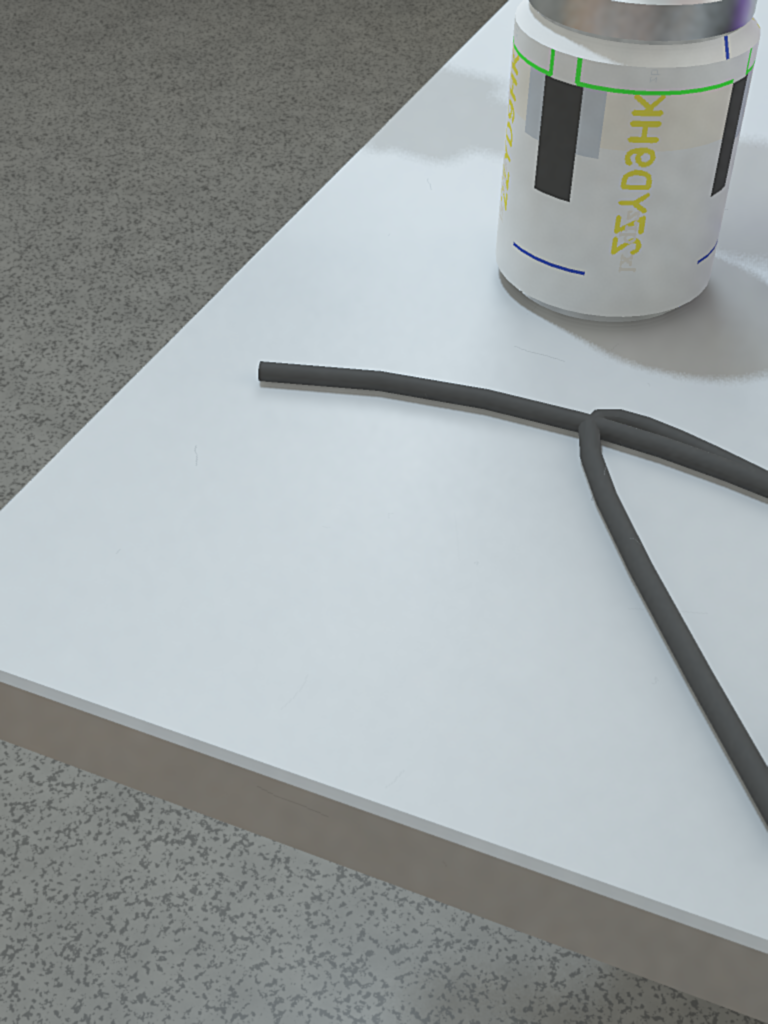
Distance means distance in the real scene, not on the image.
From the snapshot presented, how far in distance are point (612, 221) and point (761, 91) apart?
0.248 m

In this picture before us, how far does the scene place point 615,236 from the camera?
43.5cm

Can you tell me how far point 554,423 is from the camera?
0.412 meters

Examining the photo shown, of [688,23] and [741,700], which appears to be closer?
[741,700]

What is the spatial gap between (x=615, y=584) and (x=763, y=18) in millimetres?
474

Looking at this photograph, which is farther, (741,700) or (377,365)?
(377,365)

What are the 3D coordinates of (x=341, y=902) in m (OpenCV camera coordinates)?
(-0.037, 0.344, 1.126)

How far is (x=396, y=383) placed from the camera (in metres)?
0.423

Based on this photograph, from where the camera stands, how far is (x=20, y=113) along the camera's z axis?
237.4 centimetres

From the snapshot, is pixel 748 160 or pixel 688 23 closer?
pixel 688 23

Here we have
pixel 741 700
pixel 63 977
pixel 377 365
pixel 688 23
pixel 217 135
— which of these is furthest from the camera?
pixel 217 135

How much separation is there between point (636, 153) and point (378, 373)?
110mm

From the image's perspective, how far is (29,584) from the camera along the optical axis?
0.356 m

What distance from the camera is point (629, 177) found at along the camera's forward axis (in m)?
0.421

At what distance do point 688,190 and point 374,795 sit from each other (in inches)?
9.42

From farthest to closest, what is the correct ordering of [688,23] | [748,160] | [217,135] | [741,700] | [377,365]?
[217,135] > [748,160] > [377,365] > [688,23] > [741,700]

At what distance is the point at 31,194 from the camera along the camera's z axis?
6.988 ft

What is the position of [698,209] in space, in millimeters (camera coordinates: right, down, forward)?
(107, -103, 437)

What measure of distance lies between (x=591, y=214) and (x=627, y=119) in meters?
0.035

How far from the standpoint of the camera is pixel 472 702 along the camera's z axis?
1.069 ft

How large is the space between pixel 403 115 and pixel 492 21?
13.4 cm

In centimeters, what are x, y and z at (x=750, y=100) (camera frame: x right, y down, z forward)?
(17.7, -19.9, 61.8)

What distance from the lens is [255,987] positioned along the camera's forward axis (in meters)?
1.064
